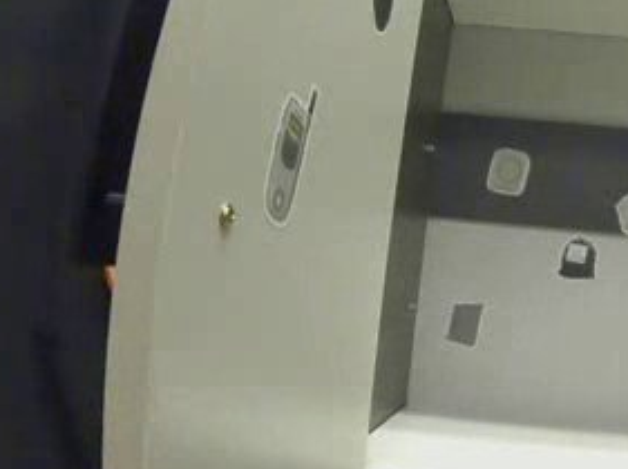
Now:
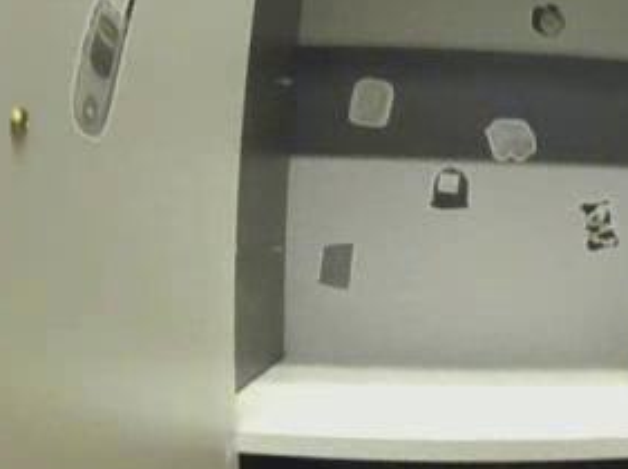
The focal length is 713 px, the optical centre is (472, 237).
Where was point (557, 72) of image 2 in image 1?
out of view
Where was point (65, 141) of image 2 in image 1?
[259, 229]
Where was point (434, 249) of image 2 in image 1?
[558, 315]
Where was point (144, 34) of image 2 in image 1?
[321, 125]
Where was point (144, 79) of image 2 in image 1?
[318, 162]
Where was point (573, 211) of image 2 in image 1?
out of view
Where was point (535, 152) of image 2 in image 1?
out of view
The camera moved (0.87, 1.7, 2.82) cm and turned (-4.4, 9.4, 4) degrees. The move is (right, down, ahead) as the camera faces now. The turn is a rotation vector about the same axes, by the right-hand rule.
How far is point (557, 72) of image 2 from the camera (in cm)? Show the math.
In image 1: out of view, so can't triangulate
Depth by eye ≈ 62.4 cm
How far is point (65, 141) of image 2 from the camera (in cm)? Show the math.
In image 1: (259, 229)
Lens distortion: too large to triangulate
Depth by eye ≈ 17.3 cm
